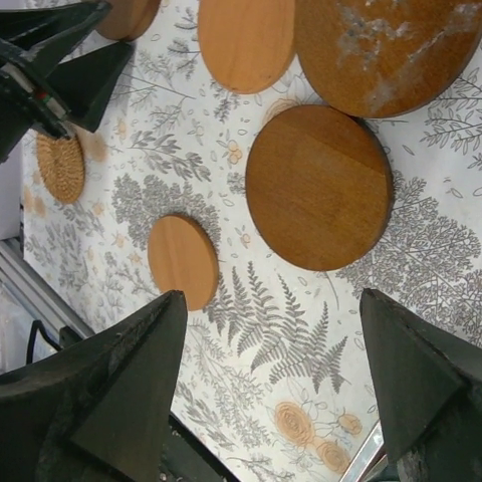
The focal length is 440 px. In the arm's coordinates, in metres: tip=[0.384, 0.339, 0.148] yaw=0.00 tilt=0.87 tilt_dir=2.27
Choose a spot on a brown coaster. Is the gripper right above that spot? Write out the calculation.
Brown coaster: at (319, 175)
Spot straight below the gripper: (420, 228)
Gap right in the picture: about -0.063 m
Gap up in the picture: about 0.030 m
Picture right, in the arm's axes = (cos(yaw), sin(yaw)) = (cos(0.00), sin(0.00)) = (1.000, 0.000)
Picture up, in the arm's axes = (-sin(yaw), cos(yaw)) = (0.000, 1.000)
Move = gap right * picture right + gap up * picture up = -0.063 * (1.000, 0.000) + 0.030 * (0.000, 1.000) = (-0.063, 0.030) m
Goal = tip + move = (0.384, 0.339) + (-0.063, 0.030) = (0.321, 0.369) m
Distance to move = sqrt((-0.063)^2 + 0.030^2) = 0.070 m
Lined up (within 0.02 m)? 0.070 >= 0.02, so no
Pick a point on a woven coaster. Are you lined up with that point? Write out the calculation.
Woven coaster: at (59, 151)
Spot straight below the gripper: (420, 228)
Gap right in the picture: about -0.402 m
Gap up in the picture: about 0.041 m
Picture right, in the arm's axes = (cos(yaw), sin(yaw)) = (cos(0.00), sin(0.00)) = (1.000, 0.000)
Picture up, in the arm's axes = (-sin(yaw), cos(yaw)) = (0.000, 1.000)
Move = gap right * picture right + gap up * picture up = -0.402 * (1.000, 0.000) + 0.041 * (0.000, 1.000) = (-0.402, 0.041) m
Goal = tip + move = (0.384, 0.339) + (-0.402, 0.041) = (-0.018, 0.380) m
Distance to move = sqrt((-0.402)^2 + 0.041^2) = 0.404 m
Lined up (within 0.02 m)? 0.404 >= 0.02, so no
